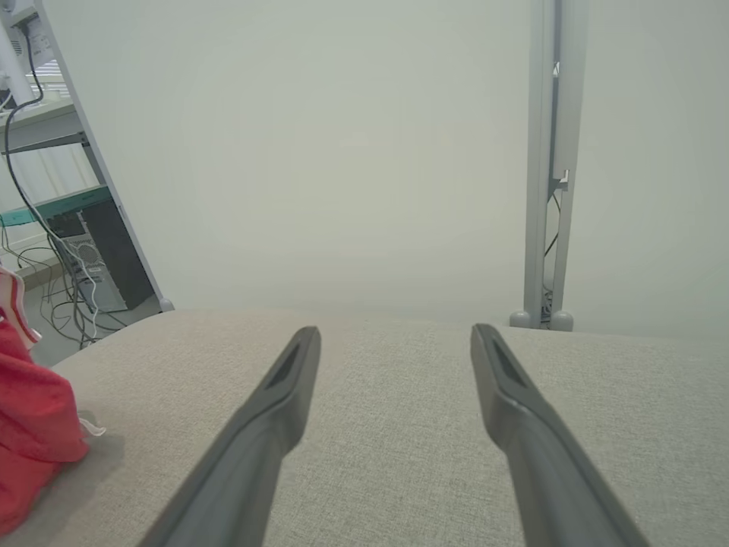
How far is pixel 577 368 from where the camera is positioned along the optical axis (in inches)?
13.91

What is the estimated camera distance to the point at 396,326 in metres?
0.51

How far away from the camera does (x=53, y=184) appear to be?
2.67 meters

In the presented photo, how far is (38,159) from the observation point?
2.58 meters

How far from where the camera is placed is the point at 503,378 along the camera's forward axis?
0.268ft

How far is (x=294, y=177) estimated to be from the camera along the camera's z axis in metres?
0.80

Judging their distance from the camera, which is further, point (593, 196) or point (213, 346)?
point (593, 196)

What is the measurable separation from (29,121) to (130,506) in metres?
1.26

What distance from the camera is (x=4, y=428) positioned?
0.928ft

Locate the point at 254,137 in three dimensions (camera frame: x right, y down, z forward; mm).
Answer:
(-223, -273, 797)

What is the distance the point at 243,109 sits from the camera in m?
0.78

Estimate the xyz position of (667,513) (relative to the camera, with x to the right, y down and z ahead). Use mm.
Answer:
(188, 149, 205)

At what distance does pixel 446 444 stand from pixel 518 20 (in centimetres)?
58.9

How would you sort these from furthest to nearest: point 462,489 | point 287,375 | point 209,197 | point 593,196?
point 209,197, point 593,196, point 462,489, point 287,375

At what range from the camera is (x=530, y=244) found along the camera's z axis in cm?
67.0

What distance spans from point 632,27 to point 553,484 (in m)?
0.66

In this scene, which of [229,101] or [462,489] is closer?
[462,489]

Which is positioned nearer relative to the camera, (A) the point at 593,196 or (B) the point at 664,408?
(B) the point at 664,408

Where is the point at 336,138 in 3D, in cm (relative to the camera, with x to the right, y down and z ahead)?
(-5.2, -25.1, 73.1)

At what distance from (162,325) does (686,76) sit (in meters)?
0.86

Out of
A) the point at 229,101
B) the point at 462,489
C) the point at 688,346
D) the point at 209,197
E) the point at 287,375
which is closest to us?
the point at 287,375

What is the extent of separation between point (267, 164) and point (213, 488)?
81.4cm

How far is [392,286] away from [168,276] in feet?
2.16
